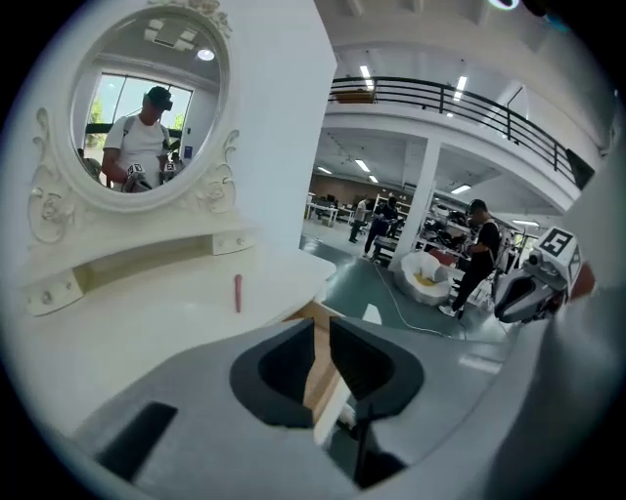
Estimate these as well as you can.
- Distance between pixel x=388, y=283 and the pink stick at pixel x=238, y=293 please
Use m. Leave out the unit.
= 2.469
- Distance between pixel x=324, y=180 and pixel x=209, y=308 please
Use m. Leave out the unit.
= 5.727
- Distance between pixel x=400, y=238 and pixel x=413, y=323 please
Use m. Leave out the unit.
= 1.569
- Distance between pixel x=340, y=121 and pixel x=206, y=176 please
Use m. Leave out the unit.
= 3.172
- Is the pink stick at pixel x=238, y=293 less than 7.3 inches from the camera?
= No
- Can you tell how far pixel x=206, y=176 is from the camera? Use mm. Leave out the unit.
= 403
